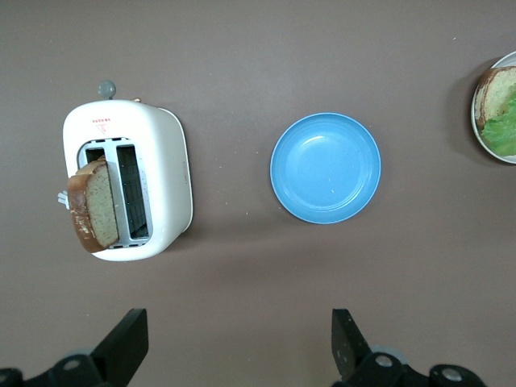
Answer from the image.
During a right-to-left gripper sweep in the camera's view, is the toaster reached after or before the gripper's present spot? -> after
If one arm comes in from the left edge of the photo and another from the right, which arm is farther from the toaster, left or right? -> right
